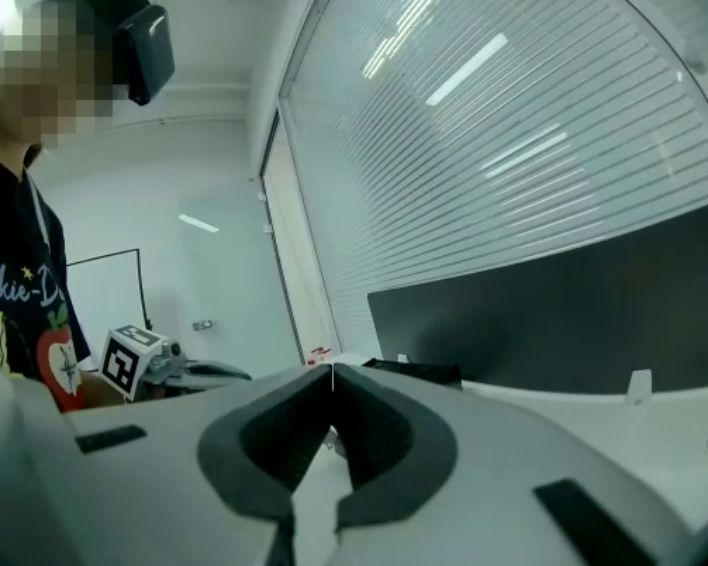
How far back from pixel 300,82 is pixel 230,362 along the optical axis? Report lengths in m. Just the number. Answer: 0.813
